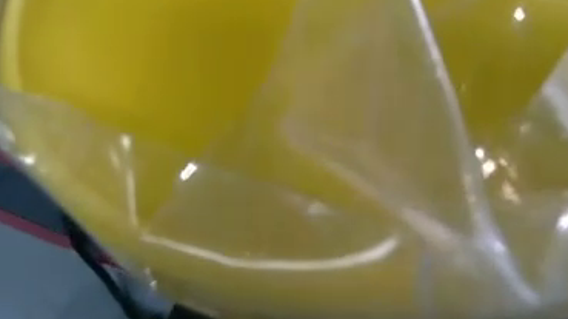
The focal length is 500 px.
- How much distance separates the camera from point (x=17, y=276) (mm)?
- Around 1227 mm
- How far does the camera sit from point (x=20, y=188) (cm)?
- Around 119.8 cm
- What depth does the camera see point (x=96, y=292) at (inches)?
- Around 46.7 in
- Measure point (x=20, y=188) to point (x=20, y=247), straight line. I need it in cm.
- Around 15.5 cm
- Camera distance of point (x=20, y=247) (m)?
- Around 1.252 m
